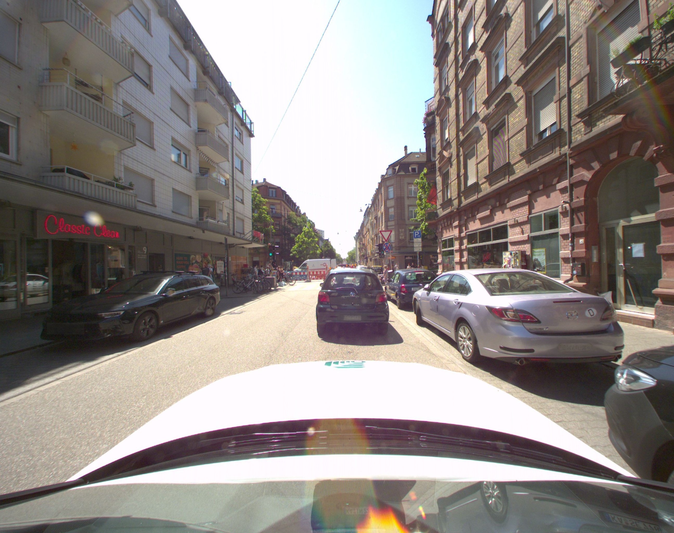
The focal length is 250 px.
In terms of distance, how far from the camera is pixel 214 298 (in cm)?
883

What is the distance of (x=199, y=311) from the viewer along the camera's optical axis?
7936mm

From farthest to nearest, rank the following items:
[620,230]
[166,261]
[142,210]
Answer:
1. [166,261]
2. [142,210]
3. [620,230]

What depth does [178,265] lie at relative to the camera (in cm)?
1468

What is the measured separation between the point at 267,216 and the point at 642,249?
4519cm

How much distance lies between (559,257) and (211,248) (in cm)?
1927

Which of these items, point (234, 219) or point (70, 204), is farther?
point (234, 219)

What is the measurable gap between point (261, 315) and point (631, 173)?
33.7ft

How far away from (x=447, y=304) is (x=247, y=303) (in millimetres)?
9251

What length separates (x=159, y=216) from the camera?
1049 cm

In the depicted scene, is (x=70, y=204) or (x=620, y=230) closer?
(x=620, y=230)

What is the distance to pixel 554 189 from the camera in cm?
790

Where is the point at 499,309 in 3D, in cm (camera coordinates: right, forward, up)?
(224, 359, -62)

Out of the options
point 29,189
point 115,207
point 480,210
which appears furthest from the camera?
point 480,210

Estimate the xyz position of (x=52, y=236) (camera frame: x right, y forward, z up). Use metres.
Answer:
(-9.54, 8.33, 0.93)

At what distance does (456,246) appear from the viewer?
48.5 feet

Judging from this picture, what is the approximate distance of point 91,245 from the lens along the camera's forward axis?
11.9 metres

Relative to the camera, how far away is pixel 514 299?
3.63 metres

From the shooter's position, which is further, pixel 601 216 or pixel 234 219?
pixel 234 219

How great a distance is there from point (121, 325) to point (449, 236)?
15712mm

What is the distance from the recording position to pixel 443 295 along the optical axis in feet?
16.3

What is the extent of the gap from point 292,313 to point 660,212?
9187 millimetres

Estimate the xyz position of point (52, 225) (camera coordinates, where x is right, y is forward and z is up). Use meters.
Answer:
(-9.57, 8.36, 1.29)
